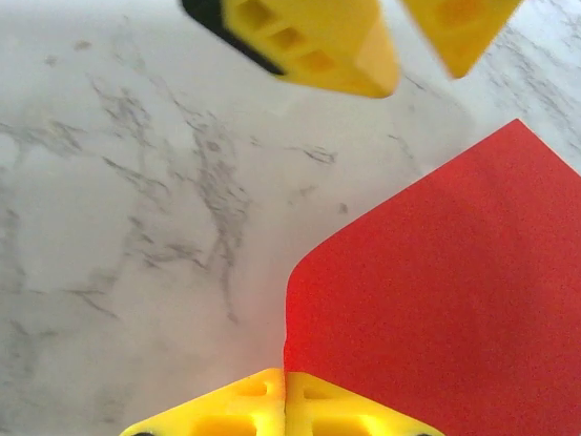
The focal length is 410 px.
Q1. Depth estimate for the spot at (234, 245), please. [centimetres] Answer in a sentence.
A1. The spot at (234, 245) has a depth from the camera of 14.8 cm.

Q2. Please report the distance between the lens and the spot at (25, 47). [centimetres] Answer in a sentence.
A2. In camera coordinates, the spot at (25, 47) has a depth of 17.8 cm.

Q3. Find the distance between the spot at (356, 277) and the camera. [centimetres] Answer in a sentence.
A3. Looking through the camera, the spot at (356, 277) is about 14.7 cm away.

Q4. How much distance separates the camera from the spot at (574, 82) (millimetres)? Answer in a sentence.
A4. The range from the camera to the spot at (574, 82) is 229 mm.

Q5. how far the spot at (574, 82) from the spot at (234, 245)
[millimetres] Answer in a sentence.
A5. The direct distance between the spot at (574, 82) and the spot at (234, 245) works out to 210 mm.

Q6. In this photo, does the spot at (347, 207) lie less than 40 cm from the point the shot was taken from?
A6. Yes.

